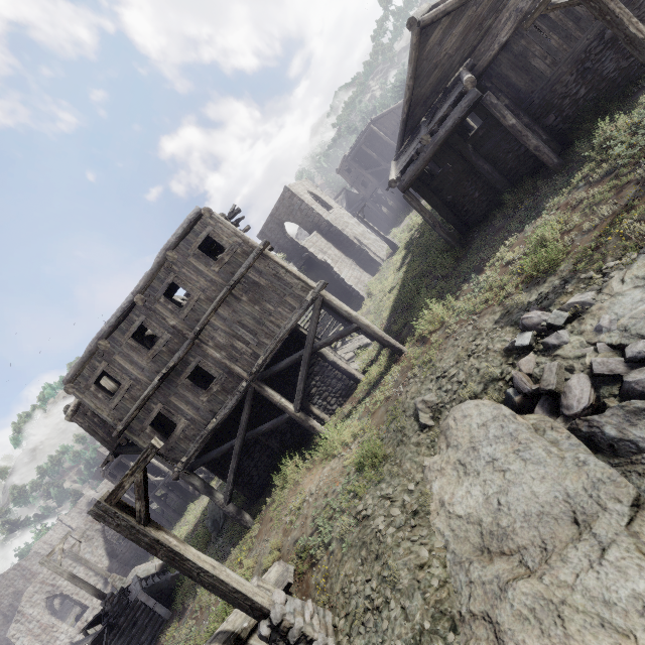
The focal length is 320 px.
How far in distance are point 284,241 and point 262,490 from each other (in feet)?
75.2

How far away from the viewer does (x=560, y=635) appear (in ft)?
11.6

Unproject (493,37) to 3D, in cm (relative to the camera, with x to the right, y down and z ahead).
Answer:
(662, -1104, 1250)

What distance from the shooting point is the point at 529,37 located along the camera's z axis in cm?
1210

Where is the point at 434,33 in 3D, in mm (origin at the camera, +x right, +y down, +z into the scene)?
(4522, -11618, 12977)

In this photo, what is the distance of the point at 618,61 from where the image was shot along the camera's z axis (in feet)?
38.0

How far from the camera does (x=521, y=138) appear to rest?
1216cm

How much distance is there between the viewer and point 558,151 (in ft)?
44.0

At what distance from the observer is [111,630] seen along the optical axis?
15281 mm

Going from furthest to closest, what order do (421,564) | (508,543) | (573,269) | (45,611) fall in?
(45,611) > (573,269) > (421,564) > (508,543)

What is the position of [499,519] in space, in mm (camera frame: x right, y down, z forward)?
(2856, 3181, 5207)

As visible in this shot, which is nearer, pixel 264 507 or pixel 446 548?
pixel 446 548

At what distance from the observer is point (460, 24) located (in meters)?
12.6

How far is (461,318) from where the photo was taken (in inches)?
436

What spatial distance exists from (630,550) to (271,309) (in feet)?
37.8

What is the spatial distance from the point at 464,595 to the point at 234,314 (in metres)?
11.0

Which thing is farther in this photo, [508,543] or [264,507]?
[264,507]

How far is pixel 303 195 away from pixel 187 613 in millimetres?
29542

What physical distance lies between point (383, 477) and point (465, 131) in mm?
14892

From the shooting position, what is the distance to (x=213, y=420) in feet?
42.1

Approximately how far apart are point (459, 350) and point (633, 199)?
214 inches

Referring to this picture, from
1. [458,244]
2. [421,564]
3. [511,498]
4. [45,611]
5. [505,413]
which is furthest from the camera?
[45,611]

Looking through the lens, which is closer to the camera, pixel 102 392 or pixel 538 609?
pixel 538 609
